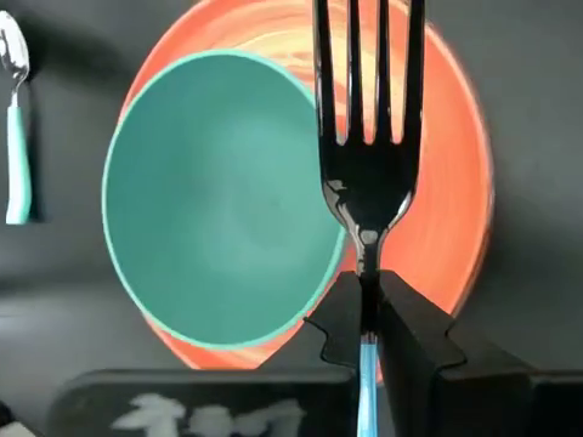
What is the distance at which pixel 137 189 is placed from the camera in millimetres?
248

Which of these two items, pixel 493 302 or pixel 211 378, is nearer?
pixel 211 378

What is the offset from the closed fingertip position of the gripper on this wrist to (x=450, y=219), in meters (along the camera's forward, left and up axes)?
(0.101, -0.067, 0.018)

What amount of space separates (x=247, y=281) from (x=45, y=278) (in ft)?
0.852

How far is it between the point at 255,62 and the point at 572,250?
7.36 inches

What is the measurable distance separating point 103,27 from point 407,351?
388 millimetres

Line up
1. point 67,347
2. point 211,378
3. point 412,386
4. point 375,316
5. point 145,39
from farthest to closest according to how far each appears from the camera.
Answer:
point 67,347
point 145,39
point 375,316
point 412,386
point 211,378

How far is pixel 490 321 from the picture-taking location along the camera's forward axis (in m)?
0.211

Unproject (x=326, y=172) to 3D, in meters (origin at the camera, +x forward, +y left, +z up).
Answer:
(0.105, -0.009, 0.012)

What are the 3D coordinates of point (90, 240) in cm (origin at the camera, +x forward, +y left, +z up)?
(37.2, 18.1, -2.0)

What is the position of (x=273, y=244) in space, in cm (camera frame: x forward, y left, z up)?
(25.5, 1.1, -1.7)

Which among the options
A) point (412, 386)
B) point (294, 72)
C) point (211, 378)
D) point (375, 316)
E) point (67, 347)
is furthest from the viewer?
point (67, 347)

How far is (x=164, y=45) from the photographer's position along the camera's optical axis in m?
0.290

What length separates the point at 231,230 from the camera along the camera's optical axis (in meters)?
0.267

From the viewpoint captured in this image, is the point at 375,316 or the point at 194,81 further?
the point at 194,81

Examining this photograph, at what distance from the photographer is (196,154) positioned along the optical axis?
0.258 m

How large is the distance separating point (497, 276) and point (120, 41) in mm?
344

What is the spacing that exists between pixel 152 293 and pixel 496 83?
229 millimetres

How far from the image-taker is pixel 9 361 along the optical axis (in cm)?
43.3

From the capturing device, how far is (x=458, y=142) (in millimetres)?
201

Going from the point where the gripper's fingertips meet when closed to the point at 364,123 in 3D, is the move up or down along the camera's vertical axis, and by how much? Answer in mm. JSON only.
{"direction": "up", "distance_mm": 45}

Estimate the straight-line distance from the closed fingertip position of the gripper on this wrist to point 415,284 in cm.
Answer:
12.1

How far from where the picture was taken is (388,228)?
102mm

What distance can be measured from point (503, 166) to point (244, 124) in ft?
0.503

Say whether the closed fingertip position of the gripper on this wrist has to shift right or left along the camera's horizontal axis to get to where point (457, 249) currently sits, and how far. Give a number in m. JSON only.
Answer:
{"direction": "right", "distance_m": 0.070}

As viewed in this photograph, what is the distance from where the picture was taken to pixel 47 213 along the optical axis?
39.6 centimetres

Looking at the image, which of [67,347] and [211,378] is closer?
[211,378]
